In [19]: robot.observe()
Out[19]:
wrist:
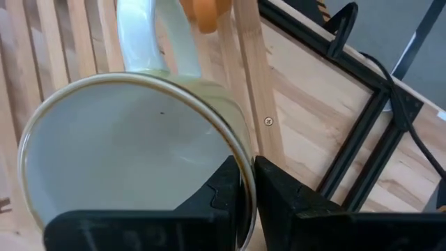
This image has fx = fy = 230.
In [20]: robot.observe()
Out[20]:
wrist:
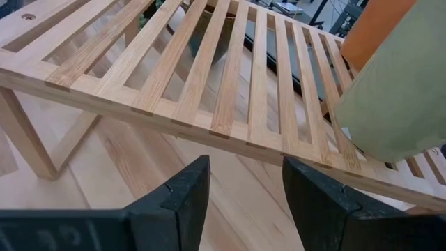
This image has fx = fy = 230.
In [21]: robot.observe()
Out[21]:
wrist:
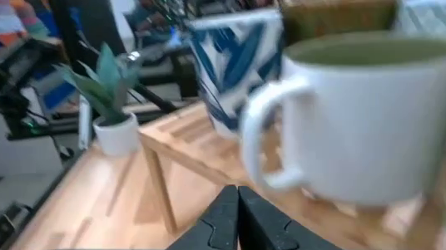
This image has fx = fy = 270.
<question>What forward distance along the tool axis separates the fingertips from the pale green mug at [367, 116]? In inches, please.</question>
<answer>1.5 inches</answer>
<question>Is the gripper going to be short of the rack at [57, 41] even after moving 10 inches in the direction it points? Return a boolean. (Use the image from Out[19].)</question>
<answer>false</answer>
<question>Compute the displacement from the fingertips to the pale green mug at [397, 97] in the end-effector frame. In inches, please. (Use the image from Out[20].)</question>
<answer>right 4.5 inches, up 0.7 inches and forward 2.5 inches</answer>
